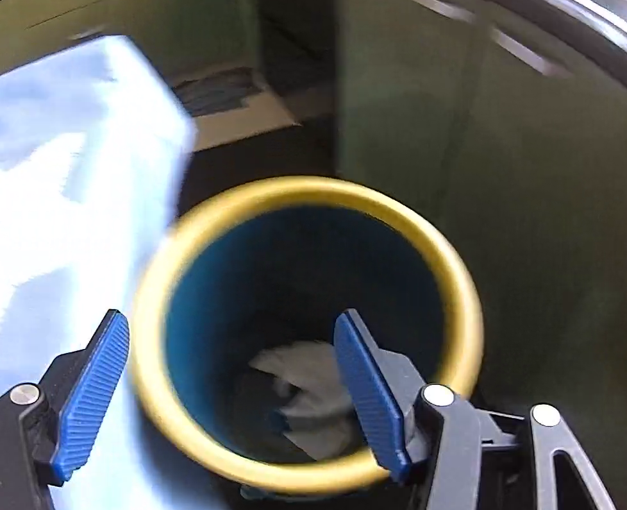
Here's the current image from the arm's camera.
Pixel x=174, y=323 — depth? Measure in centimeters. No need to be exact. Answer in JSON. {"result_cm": 28}
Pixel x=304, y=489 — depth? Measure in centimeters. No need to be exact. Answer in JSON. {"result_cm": 19}
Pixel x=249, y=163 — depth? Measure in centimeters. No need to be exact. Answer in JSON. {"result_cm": 129}
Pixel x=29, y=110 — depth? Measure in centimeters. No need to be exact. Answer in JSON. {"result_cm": 32}
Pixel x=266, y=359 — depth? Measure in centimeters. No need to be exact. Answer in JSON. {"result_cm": 46}
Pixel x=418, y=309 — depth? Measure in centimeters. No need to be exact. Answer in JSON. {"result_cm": 31}
